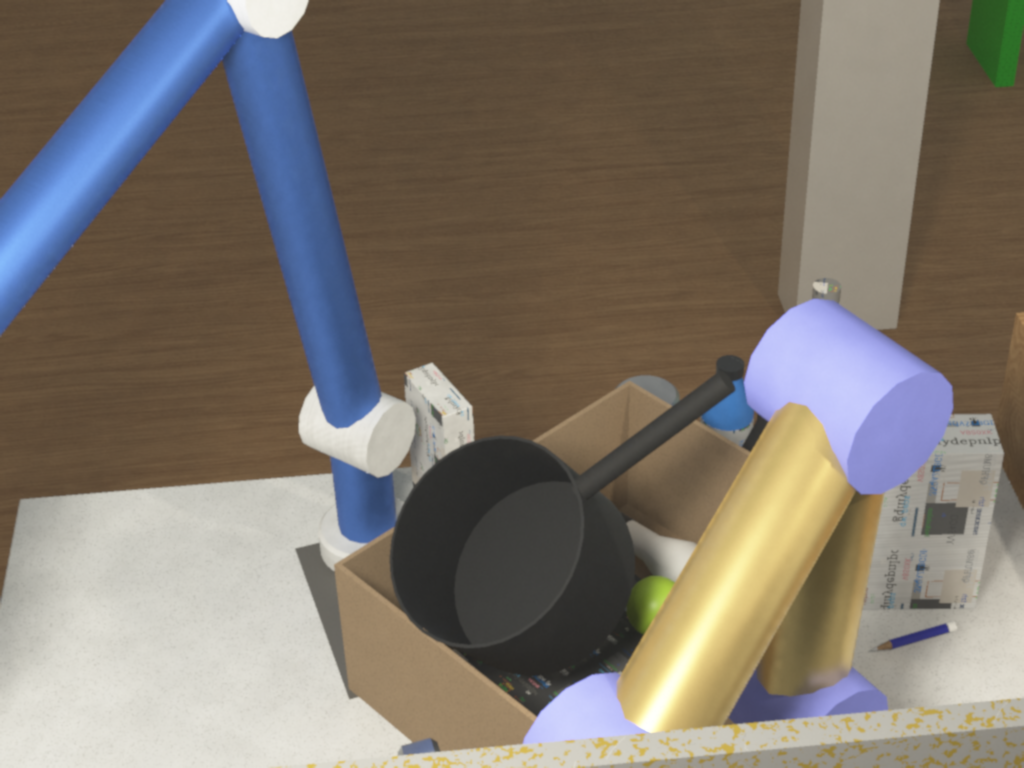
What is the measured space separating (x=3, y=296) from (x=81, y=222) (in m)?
0.085

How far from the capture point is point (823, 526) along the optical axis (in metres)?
1.284

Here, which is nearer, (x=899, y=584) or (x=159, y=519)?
(x=899, y=584)

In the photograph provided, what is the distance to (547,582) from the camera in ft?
5.459

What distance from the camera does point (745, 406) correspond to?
1888 millimetres

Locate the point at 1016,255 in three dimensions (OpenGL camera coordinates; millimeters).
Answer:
(1056, 269, -3677)

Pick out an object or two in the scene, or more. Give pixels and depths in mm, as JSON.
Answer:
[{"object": "pot", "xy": [522, 546], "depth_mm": 1692}]

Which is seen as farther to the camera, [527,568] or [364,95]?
[364,95]

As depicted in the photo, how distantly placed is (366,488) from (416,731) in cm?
27.4

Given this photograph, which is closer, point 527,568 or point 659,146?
point 527,568

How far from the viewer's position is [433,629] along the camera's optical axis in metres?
1.611

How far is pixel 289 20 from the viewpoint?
143.5 cm

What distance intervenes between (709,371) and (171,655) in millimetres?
1776

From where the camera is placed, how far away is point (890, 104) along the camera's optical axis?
316.7cm

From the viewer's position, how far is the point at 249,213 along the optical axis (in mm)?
3890

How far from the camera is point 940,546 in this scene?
176.5 centimetres

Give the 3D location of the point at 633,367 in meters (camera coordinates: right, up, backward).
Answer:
(0.235, 0.032, -3.405)

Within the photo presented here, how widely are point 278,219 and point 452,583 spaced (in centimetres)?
39.6
